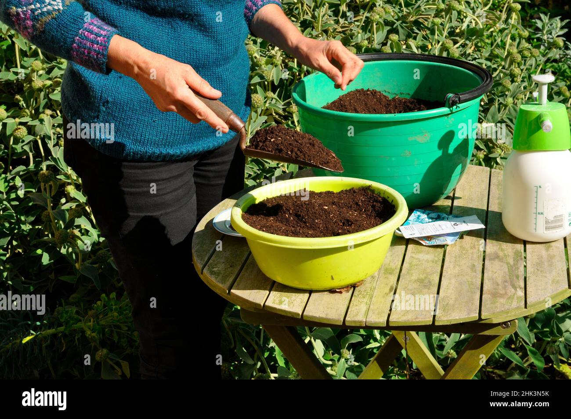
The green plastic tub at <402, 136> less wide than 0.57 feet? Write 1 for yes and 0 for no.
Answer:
0
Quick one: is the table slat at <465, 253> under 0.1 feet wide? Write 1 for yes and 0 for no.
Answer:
0
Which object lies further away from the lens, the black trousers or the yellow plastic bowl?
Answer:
The black trousers
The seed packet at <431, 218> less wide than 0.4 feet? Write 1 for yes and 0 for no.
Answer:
1
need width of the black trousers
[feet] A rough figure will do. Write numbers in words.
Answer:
One foot
